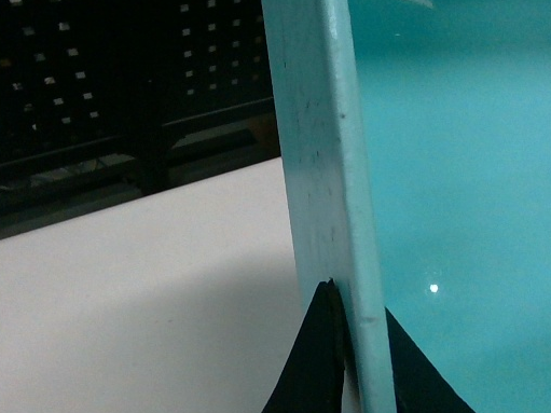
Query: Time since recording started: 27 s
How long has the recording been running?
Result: 27 seconds
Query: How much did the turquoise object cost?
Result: The photo can't show that.
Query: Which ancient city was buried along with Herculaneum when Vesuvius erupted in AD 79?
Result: Pompeii
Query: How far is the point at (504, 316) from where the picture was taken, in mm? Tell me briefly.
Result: Around 171 mm.
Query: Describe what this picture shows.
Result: A close-up of a turquoise object with a worn, rounded edge, with dark pointed gripper tips at the bottom, a pale surface to the left and a black panel with rows of small square holes behind.
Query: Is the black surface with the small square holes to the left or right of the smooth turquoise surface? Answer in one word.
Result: Left
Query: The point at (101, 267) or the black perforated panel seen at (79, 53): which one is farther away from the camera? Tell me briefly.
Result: The black perforated panel seen at (79, 53) is further away.
